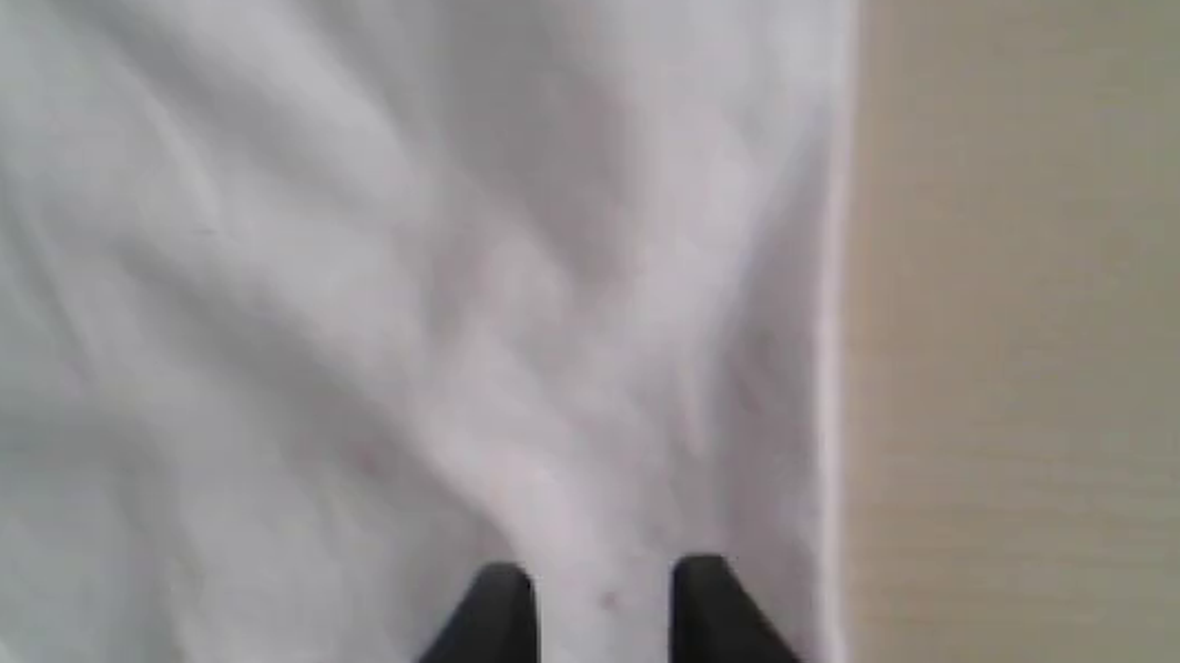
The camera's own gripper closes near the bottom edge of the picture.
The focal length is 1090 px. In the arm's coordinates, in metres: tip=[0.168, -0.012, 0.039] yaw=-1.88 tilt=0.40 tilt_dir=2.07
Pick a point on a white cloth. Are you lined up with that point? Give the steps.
White cloth: at (362, 220)
Where the gripper would land: (678, 387)
Gap right in the image: about -0.047 m
Gap up in the image: about 0.019 m
Image right, in the arm's axes = (cos(yaw), sin(yaw)) = (cos(-1.88), sin(-1.88)) = (-0.304, -0.953)
Image up, in the arm's axes = (-sin(yaw), cos(yaw)) = (0.953, -0.304)
Move = gap right * image right + gap up * image up = -0.047 * (-0.304, -0.953) + 0.019 * (0.953, -0.304) = (0.032, 0.039) m
Goal = tip + move = (0.168, -0.012) + (0.032, 0.039) = (0.200, 0.027) m
Length of the move = sqrt(0.032^2 + 0.039^2) = 0.050 m
Lined up (within 0.02 m)? 0.050 >= 0.02, so no
